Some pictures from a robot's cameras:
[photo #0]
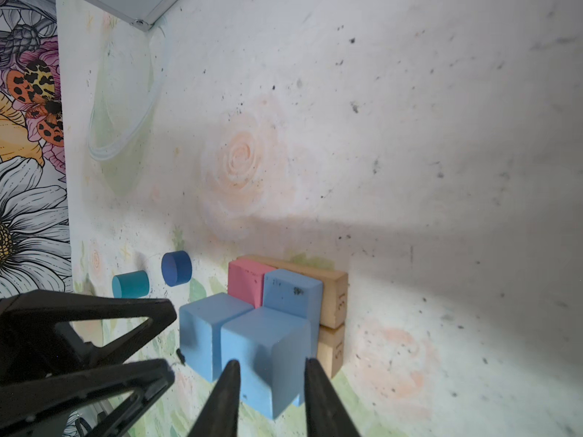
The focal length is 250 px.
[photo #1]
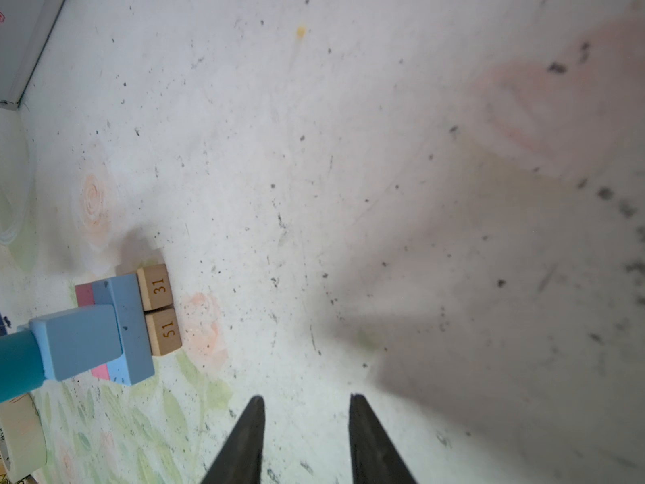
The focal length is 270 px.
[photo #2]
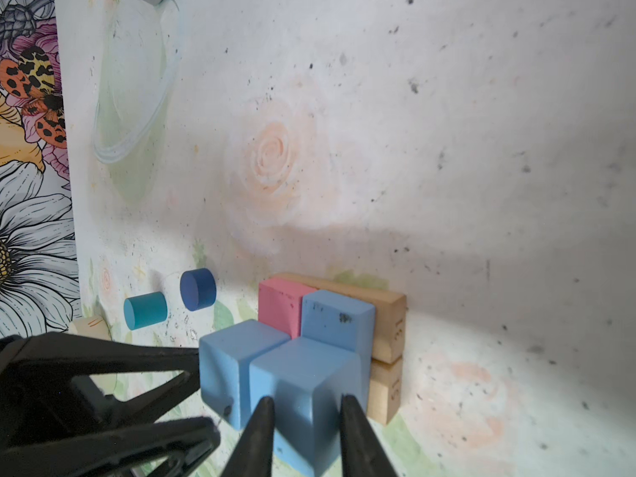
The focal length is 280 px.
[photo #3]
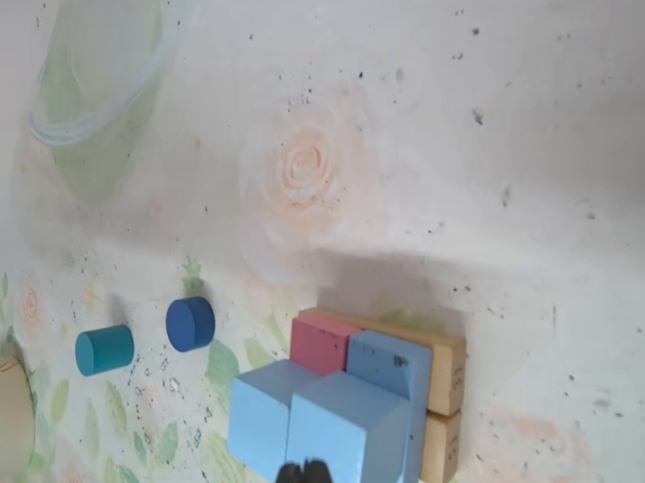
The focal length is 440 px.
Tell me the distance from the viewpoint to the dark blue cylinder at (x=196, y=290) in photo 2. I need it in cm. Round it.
21

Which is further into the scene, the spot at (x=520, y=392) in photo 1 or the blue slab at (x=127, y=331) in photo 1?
blue slab at (x=127, y=331) in photo 1

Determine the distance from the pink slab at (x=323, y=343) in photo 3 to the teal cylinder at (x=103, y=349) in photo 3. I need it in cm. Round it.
20

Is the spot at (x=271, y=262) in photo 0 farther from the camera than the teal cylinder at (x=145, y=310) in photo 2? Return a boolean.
False

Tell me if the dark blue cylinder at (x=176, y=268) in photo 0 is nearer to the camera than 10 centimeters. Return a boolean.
False

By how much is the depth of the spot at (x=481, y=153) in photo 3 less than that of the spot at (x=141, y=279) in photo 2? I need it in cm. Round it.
15

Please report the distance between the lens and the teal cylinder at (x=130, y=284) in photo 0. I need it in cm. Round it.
26

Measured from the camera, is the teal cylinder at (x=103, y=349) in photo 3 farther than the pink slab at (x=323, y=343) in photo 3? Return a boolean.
True

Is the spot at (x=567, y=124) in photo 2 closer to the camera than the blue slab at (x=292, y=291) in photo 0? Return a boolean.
True

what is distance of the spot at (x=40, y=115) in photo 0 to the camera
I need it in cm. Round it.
48

